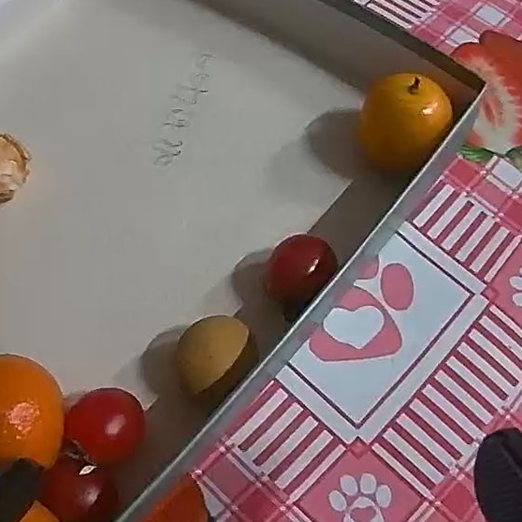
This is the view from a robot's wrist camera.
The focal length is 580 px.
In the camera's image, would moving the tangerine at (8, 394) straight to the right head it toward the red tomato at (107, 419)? yes
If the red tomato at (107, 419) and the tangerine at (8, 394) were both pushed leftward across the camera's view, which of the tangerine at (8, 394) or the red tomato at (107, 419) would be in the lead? the tangerine
